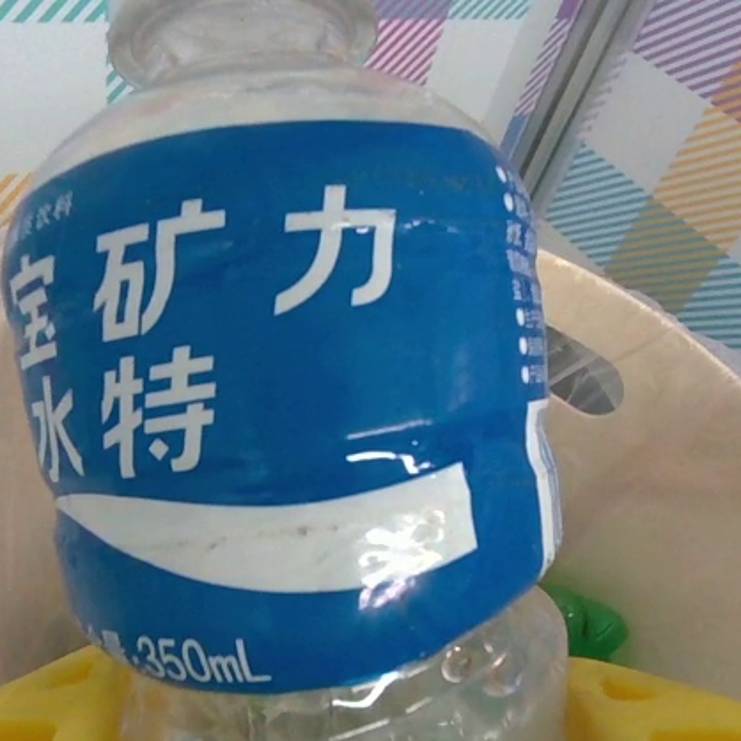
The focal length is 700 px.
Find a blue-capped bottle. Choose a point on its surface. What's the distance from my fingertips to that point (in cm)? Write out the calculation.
Where the fingertips would meet: pixel (359, 691), depth ≈ 9.3 cm
Blue-capped bottle: pixel (270, 282), depth ≈ 5.4 cm
Forward = object depth − fingertip depth = 5.4 − 9.3 = -3.9 cm
Right of the fingertips ≈ -0.7 cm
Down from the fingertips ≈ -4.6 cm
Total distance = √(forward² + right² + down²) = √((-3.9)² + (-0.7)² + (-4.6)²) = 6.1 cm
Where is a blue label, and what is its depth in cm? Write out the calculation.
Pixel: (279, 323)
Edge pixels: (254, 126), (316, 687)
Size in pixels = √((316 − 254)² + (687 − 126)²) = 564 px
Actual size ≈ 4.4 cm
Distance from the camera = focal length × actual size / size in pixels = 700 × 4.4 / 564 = 5.5 cm
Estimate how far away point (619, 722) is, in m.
0.069
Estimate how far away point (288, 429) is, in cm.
5.4
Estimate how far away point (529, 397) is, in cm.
6.5
